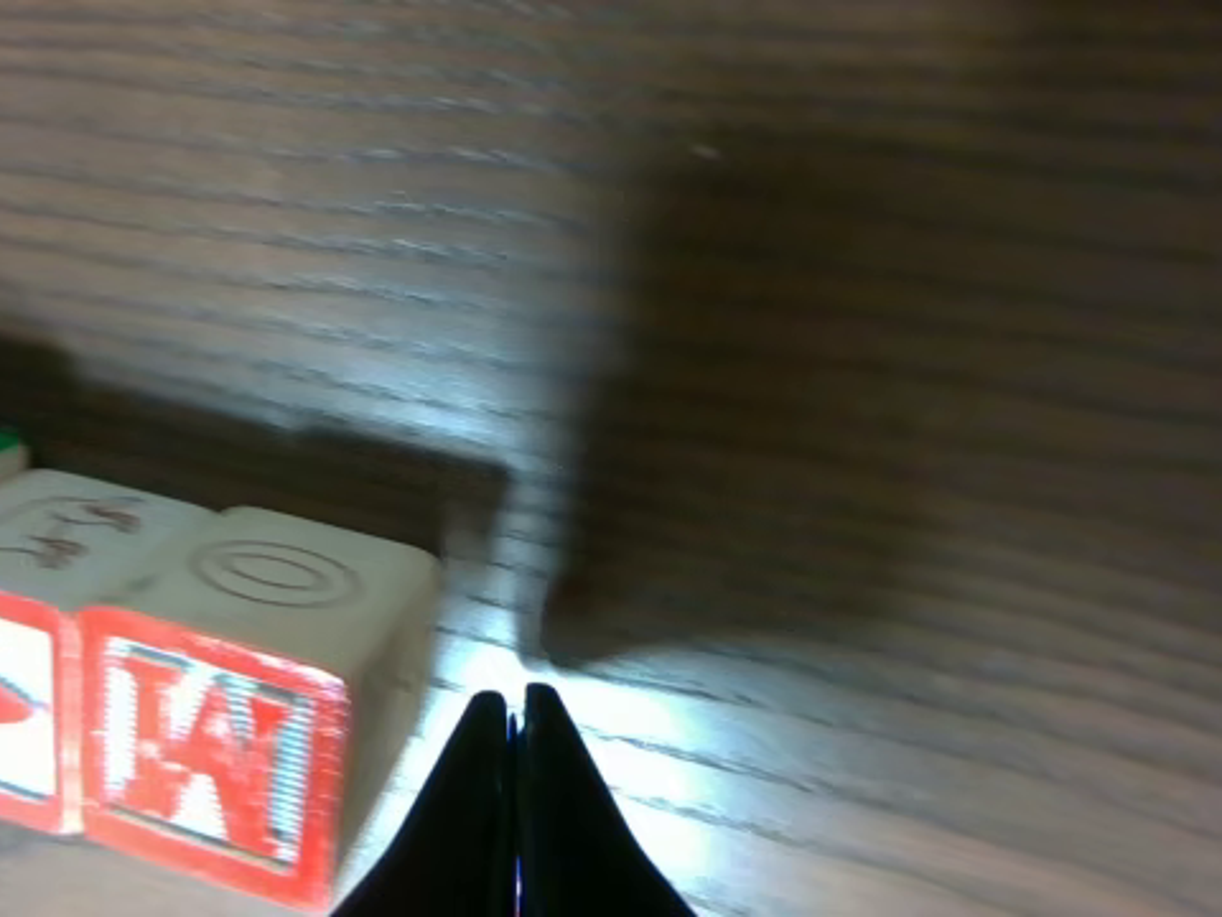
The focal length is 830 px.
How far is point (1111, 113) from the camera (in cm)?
7.7
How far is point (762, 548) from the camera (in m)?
0.095
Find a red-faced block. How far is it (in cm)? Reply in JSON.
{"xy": [255, 678], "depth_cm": 8.1}
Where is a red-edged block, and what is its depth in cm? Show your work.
Location: (215, 717)
Endpoints: (84, 717), (339, 798)
Size in the image = sqrt((339 - 84)^2 + (798 - 717)^2) = 268 px
Physical size: about 2.8 cm
Depth = focal length * physical size / size in the image = 830 * 2.8 / 268 = 8.7 cm
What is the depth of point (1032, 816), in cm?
9.7
